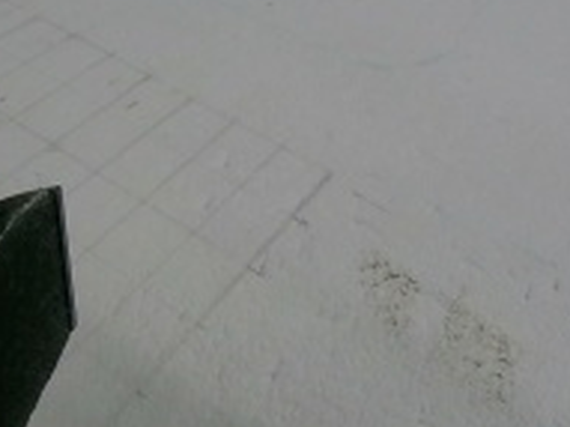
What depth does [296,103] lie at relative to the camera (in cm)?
23.6

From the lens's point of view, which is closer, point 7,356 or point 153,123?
point 7,356

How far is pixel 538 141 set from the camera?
9.37 inches

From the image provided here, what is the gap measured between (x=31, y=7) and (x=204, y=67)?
0.078 m

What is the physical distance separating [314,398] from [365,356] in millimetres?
19

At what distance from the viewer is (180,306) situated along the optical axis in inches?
6.86

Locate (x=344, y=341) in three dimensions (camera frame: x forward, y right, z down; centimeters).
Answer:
(17.4, 1.6, 3.4)

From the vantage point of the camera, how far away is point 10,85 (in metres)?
0.223

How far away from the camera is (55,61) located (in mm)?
235

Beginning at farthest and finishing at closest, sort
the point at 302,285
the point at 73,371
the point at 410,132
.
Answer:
the point at 410,132
the point at 302,285
the point at 73,371

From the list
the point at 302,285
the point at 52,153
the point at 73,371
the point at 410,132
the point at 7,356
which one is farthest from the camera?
the point at 410,132

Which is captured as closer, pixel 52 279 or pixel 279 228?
pixel 52 279

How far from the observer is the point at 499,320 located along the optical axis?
0.605ft

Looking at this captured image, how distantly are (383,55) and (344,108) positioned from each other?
40 mm

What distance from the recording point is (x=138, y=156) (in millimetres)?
209

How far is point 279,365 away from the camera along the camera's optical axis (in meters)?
0.167

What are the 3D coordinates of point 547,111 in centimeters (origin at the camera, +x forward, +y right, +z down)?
(25.1, 10.0, -3.9)

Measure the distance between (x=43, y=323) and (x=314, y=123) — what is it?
0.506ft

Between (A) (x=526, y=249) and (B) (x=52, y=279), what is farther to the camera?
(A) (x=526, y=249)

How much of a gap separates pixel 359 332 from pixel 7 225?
0.374ft

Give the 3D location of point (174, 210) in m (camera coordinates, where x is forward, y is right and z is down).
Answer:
(0.196, -0.034, -0.001)

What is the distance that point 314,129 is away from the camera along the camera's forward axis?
8.97 inches
